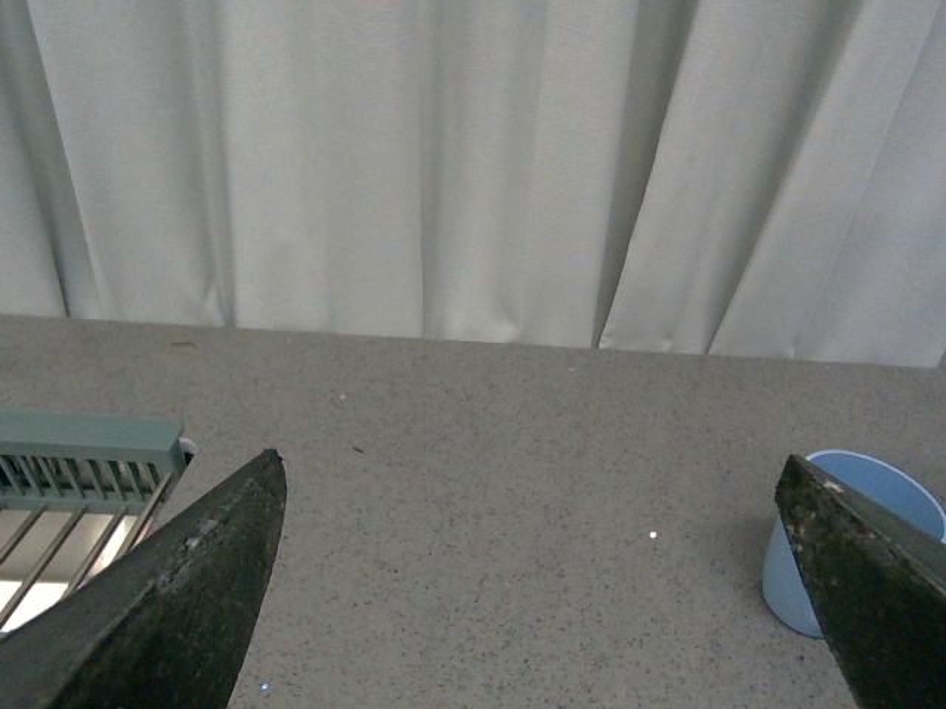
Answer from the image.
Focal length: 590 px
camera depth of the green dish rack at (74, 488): 487 mm
